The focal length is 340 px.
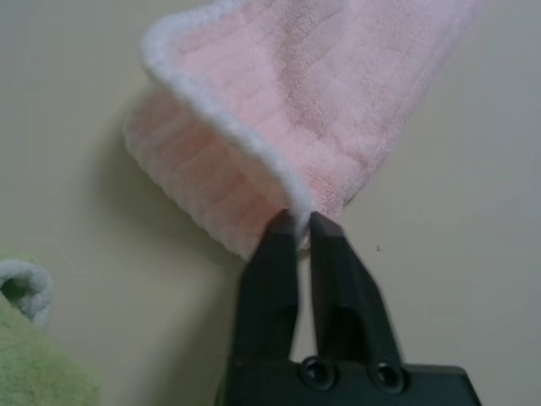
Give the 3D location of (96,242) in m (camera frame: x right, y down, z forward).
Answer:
(-0.073, 0.015, 0.139)

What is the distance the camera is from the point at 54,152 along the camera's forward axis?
15.3cm

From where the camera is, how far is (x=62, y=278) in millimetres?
133

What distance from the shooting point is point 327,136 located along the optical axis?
158mm

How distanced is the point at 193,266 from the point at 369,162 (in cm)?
9.2

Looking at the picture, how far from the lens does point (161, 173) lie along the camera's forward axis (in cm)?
13.5

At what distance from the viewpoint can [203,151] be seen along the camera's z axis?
0.13m

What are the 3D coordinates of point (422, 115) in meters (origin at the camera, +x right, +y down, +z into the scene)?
(0.077, -0.046, 0.169)

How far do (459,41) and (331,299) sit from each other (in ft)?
0.58

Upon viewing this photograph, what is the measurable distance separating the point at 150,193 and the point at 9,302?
6.7cm

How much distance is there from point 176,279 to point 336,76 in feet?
0.40

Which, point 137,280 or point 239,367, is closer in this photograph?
point 239,367

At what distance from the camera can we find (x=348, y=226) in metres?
0.15

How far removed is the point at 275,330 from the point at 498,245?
122 mm

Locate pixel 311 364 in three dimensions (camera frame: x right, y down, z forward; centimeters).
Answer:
(0.8, 3.0, 6.2)

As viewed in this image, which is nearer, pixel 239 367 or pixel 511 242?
pixel 239 367

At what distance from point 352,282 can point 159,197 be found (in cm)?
9.5

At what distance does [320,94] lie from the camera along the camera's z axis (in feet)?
0.53

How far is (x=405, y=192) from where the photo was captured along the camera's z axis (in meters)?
0.15

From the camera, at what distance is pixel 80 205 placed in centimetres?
14.4
